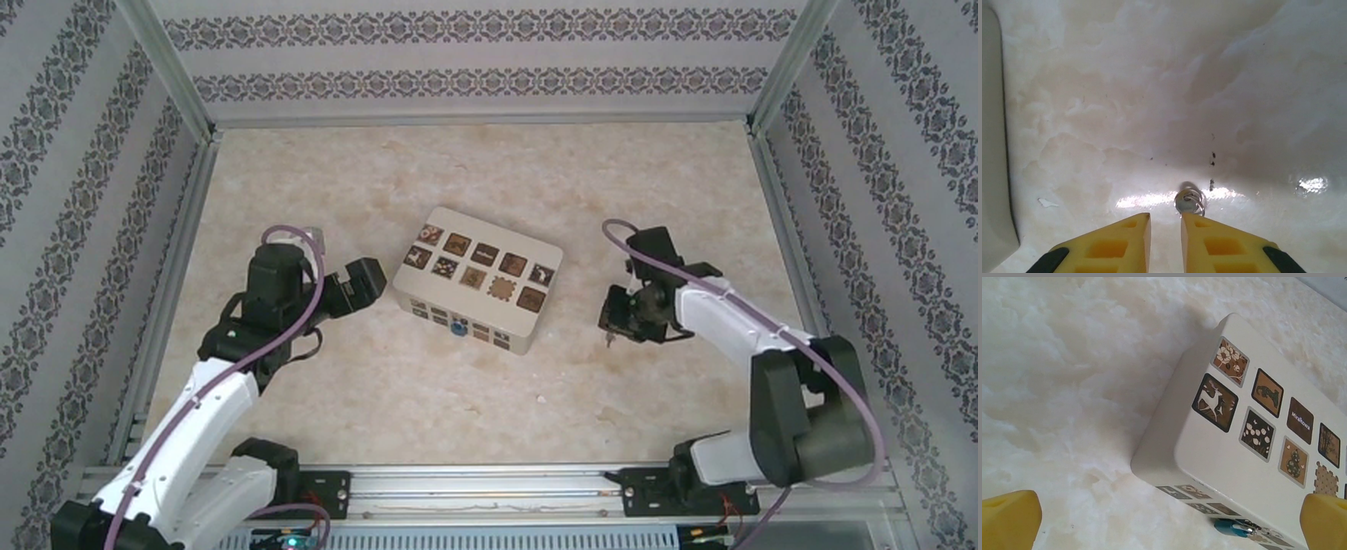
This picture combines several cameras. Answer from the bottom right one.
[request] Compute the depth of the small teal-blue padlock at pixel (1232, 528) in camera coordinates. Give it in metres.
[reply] Estimated at 0.253 m.
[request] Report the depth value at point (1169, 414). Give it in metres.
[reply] Roughly 0.237 m from the viewpoint.
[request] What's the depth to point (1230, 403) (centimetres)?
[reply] The depth is 22.5 cm.
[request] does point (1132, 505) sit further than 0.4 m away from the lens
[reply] no
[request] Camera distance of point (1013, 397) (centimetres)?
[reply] Its depth is about 21.9 cm.
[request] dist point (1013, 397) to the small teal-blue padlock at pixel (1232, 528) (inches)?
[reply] Just about 9.1 in.
